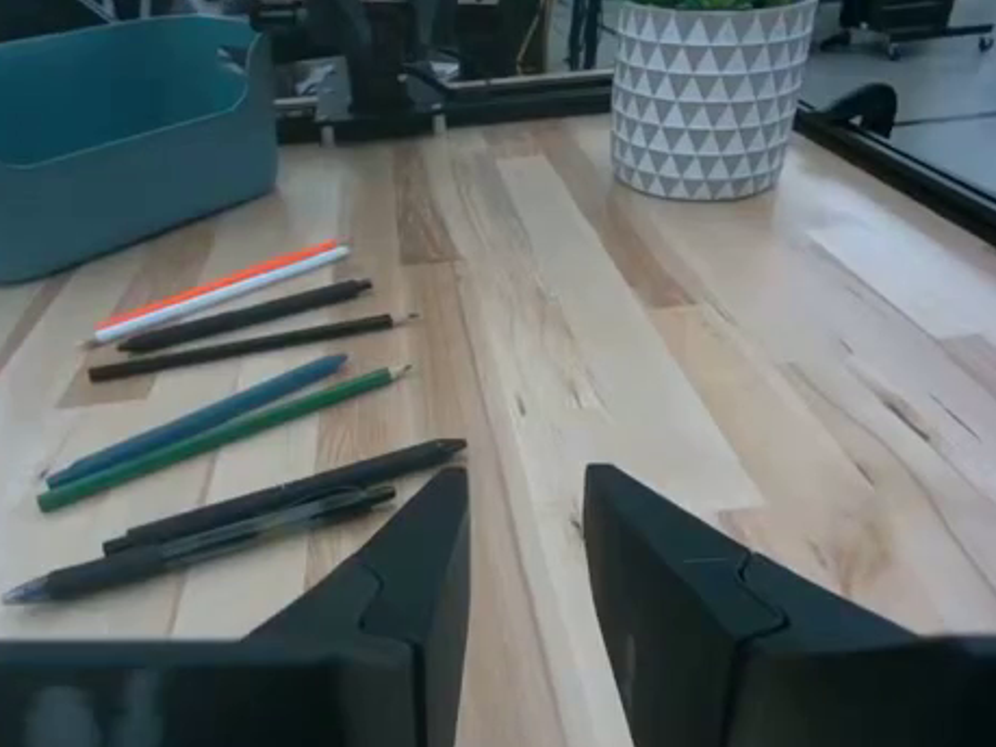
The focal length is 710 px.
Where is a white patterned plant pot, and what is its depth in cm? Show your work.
Position in the image: (710, 64)
Edge pixels: (613, 95), (797, 95)
Size in the image = 797 − 613 = 184 px
Physical size ≈ 12.5 cm
Depth = focal length × physical size / size in the image = 710 × 12.5 / 184 = 48.2 cm
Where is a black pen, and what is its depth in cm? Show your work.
Position in the image: (137, 563)
Edge pixels: (5, 601), (394, 492)
Size in the image = √((394 − 5)² + (601 − 492)²) = 404 px
Physical size ≈ 14.4 cm
Depth = focal length × physical size / size in the image = 710 × 14.4 / 404 = 25.3 cm
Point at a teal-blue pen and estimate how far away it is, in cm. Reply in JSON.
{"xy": [324, 365], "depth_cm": 35.7}
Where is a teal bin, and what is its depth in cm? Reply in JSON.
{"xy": [3, 129], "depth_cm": 56.0}
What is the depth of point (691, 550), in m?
0.075
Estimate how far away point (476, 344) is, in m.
0.377
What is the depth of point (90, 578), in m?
0.250
